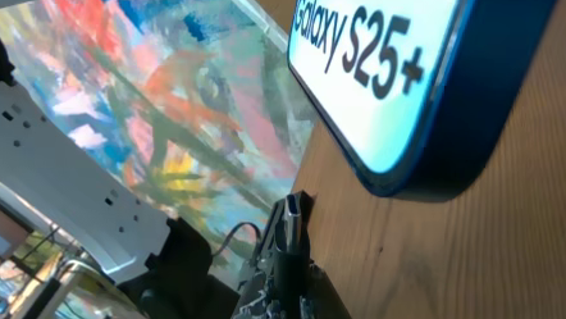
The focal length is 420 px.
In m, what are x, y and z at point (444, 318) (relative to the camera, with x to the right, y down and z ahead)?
(0.124, 0.122, 0.322)

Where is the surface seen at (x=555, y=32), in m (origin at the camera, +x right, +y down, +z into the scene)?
(0.295, -0.138, 0.449)

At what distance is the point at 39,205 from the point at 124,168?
109.1 cm

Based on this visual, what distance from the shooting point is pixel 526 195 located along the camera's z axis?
0.341 meters

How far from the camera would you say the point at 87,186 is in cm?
35.4

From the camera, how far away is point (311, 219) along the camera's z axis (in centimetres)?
56.5

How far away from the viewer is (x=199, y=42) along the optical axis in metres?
0.934

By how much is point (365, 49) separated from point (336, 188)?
1.723 ft

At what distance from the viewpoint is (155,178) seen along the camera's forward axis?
1.364 metres

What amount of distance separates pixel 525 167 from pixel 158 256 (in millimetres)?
338

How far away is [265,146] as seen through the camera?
110.4 cm

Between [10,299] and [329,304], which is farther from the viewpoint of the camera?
[10,299]

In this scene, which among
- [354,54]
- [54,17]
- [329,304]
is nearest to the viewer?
[354,54]

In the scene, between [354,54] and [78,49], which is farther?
[78,49]

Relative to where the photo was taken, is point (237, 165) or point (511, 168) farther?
point (237, 165)

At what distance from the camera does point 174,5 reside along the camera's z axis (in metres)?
0.887

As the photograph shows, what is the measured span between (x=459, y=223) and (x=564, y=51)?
0.703ft

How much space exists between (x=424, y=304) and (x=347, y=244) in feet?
0.454

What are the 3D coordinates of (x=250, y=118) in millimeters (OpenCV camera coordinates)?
(-82, -104, 1050)

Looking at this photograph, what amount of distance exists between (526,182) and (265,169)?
0.855 m

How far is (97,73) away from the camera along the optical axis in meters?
1.099

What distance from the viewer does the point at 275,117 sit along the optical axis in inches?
40.15

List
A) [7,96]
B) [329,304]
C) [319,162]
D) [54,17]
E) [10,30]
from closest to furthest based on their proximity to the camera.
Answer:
[329,304], [7,96], [319,162], [54,17], [10,30]
